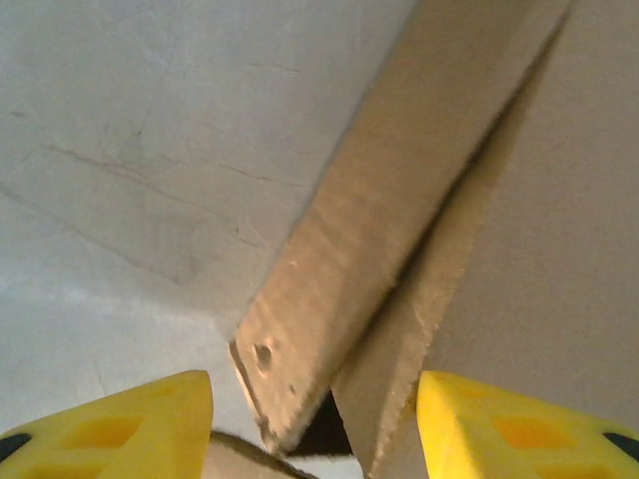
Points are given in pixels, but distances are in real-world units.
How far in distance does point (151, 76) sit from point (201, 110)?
0.051 ft

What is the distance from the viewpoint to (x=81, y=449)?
60mm

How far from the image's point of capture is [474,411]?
0.07 m

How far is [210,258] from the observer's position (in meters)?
0.14

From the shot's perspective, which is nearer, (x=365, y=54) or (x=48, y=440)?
(x=48, y=440)

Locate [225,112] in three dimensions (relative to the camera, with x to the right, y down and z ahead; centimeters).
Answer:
(-2.8, -3.8, 11.8)

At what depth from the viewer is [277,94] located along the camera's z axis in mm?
123

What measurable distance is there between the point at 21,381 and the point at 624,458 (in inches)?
5.97

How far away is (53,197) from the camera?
106 mm

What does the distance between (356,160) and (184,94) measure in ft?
0.19

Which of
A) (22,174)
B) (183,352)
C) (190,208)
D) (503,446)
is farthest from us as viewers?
(183,352)

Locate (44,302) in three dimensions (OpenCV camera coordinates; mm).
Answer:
(-81, 18, 116)

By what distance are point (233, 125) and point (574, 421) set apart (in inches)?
4.27

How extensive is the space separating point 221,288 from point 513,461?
0.11 meters

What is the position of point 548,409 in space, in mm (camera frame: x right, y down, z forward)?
(41, 30, 72)

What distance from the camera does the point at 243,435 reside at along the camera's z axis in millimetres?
180

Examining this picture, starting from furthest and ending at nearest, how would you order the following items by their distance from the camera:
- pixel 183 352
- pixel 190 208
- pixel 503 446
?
pixel 183 352 > pixel 190 208 > pixel 503 446

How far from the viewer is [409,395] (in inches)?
4.11

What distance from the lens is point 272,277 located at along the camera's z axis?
0.487 feet

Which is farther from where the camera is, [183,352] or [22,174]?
[183,352]

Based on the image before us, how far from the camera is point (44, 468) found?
0.06m

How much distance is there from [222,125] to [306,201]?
0.132ft

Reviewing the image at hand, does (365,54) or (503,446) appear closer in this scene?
(503,446)
